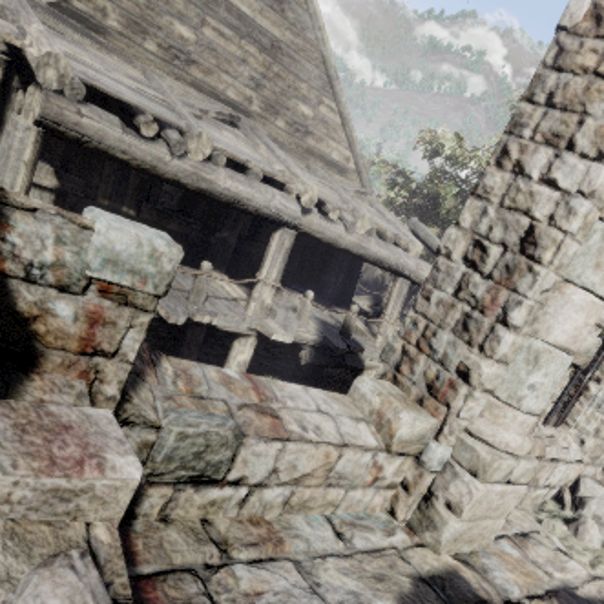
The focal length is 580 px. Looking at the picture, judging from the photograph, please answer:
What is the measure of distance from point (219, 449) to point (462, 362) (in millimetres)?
2686

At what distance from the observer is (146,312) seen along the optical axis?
3.41 metres

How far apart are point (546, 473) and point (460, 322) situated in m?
3.69

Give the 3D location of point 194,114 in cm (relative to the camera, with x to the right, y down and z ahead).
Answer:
(-172, -301, 1070)

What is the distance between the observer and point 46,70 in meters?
8.26

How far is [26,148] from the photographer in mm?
8377

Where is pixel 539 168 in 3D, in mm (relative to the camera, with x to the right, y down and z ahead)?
(2288, -1247, 5678)

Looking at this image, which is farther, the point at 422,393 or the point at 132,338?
the point at 422,393

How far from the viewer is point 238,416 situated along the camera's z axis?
4.66 m

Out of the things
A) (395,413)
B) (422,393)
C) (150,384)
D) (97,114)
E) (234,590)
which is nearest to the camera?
(234,590)

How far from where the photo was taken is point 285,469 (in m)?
4.93

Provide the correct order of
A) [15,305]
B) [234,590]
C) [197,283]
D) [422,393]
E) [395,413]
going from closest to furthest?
[15,305]
[234,590]
[395,413]
[422,393]
[197,283]

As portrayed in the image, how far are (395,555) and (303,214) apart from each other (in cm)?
756

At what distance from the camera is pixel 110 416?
10.00 feet

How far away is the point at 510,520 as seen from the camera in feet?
23.9

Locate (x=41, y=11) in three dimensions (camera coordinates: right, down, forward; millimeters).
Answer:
(-3742, -4113, 9983)

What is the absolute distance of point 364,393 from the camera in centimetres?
596

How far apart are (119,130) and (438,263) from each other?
517cm

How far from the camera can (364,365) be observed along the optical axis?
43.9 ft

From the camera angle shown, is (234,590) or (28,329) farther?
(234,590)

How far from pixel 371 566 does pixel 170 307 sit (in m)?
6.09

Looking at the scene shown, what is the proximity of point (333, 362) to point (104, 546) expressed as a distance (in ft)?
34.7
